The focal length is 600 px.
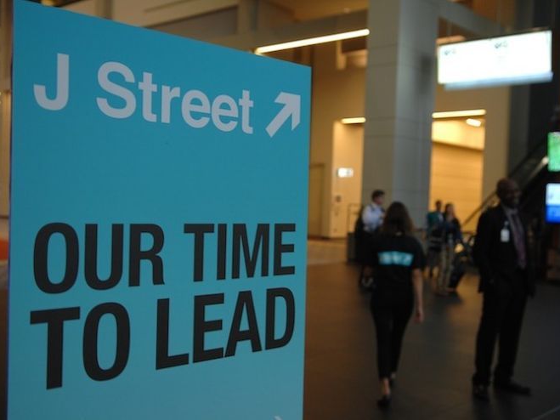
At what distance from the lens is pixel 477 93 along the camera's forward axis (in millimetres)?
18338

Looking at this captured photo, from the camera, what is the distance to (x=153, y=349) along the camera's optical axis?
1.24 m

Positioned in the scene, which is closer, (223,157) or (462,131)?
(223,157)

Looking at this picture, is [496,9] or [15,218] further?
[496,9]

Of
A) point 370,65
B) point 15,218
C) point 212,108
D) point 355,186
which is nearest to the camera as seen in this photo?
point 15,218

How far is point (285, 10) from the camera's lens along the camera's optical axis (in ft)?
61.6

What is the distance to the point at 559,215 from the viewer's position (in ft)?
39.7

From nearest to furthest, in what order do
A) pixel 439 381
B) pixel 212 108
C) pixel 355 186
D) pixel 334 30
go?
pixel 212 108 < pixel 439 381 < pixel 334 30 < pixel 355 186

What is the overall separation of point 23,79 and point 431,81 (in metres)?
13.6

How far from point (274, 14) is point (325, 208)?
7169 mm

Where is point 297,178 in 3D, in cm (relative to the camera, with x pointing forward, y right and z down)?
(148, 4, -8)

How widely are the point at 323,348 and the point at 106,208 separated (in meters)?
5.17

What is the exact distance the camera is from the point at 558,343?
6.62 meters

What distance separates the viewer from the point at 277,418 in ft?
4.71

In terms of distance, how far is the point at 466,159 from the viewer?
24213 mm

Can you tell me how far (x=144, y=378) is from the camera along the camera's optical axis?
1.23 metres

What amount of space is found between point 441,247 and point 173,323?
32.6 ft

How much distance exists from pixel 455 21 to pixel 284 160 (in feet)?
47.8

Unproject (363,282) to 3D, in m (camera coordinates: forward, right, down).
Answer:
(10.34, 1.44, 1.26)

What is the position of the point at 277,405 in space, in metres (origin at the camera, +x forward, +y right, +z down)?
(1.44, -0.01, 0.47)

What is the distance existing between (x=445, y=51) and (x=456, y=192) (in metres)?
13.0

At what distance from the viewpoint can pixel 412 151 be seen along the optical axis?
1344 centimetres
